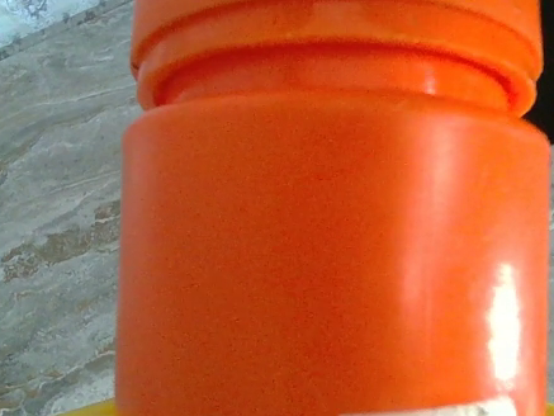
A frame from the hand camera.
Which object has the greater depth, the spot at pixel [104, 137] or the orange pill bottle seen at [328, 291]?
the spot at pixel [104, 137]

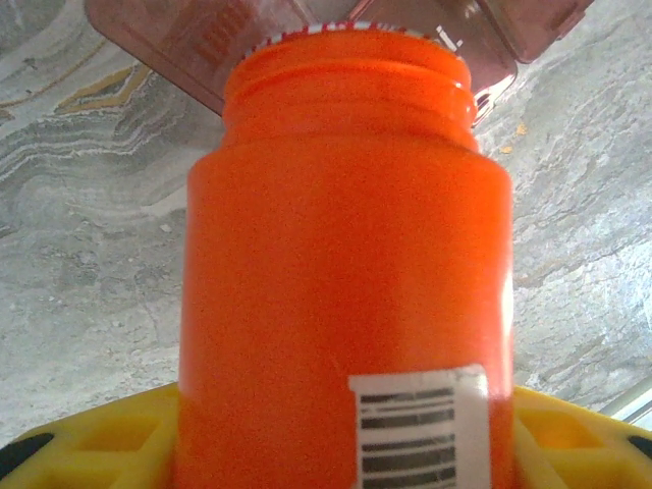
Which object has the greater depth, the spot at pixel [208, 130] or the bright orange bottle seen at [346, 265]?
the spot at pixel [208, 130]

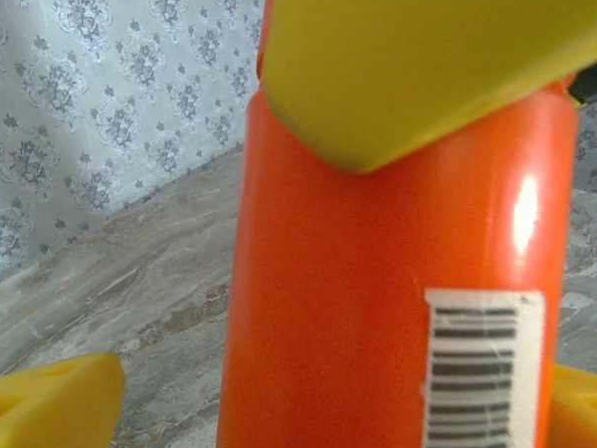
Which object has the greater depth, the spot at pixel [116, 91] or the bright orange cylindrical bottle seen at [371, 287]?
the spot at pixel [116, 91]

